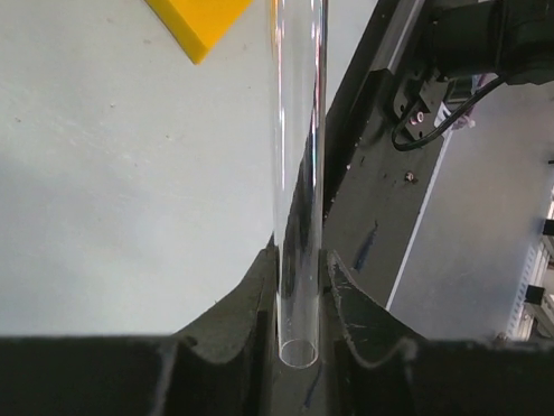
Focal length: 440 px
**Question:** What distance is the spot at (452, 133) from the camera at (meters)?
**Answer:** Roughly 0.464 meters from the viewpoint.

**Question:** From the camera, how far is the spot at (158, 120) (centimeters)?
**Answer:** 24.1 centimeters, roughly.

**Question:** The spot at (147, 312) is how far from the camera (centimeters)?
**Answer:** 24.7 centimeters, roughly.

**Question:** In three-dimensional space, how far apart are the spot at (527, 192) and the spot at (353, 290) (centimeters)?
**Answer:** My estimate is 65.7 centimeters.

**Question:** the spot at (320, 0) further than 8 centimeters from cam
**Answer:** Yes.

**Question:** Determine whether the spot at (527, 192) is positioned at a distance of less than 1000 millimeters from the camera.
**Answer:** Yes.

